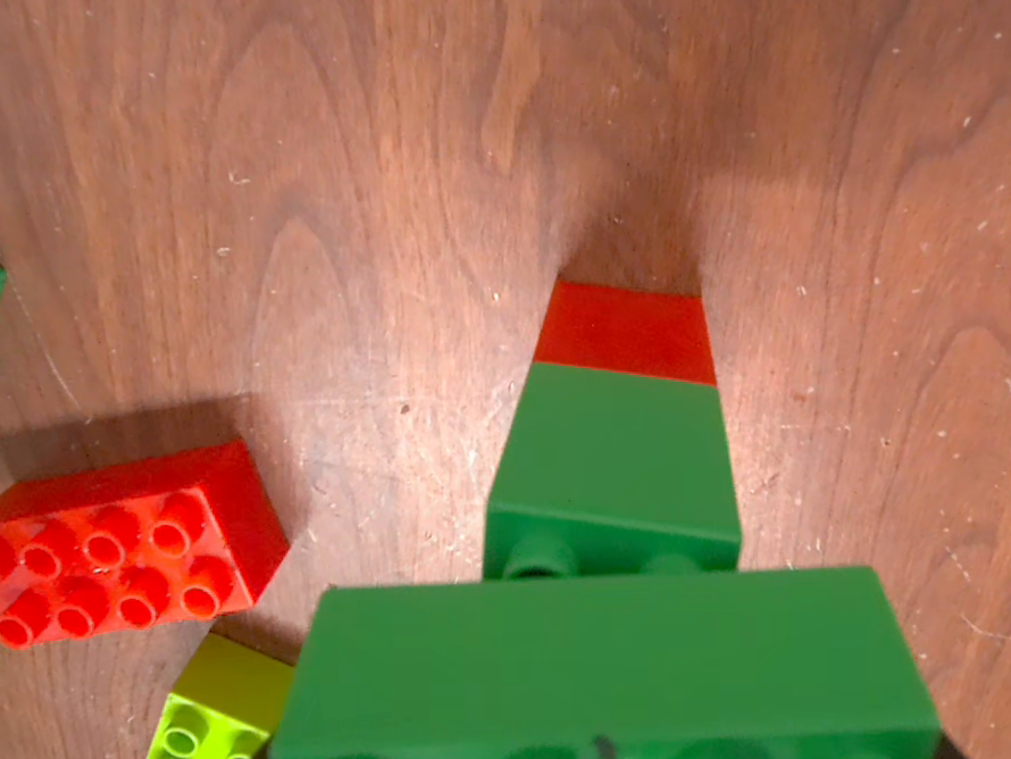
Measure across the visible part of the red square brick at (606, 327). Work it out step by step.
Real span ≈ 3.1 cm
Edge pixels: (544, 319), (709, 341)
Span in pixels = √((709 − 544)² + (341 − 319)²) = 166 px
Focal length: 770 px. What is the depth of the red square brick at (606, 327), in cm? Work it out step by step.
Distance from the camera = focal length × real span ÷ span in pixels = 770 × 3.1 ÷ 166 = 14.4 cm
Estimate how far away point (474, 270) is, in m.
0.166
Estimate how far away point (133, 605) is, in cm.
17.3
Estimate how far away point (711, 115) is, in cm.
15.3
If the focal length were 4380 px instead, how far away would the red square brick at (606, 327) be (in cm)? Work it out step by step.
Distance from the camera = focal length × real span ÷ span in pixels = 4380 × 3.1 ÷ 166 = 81.8 cm
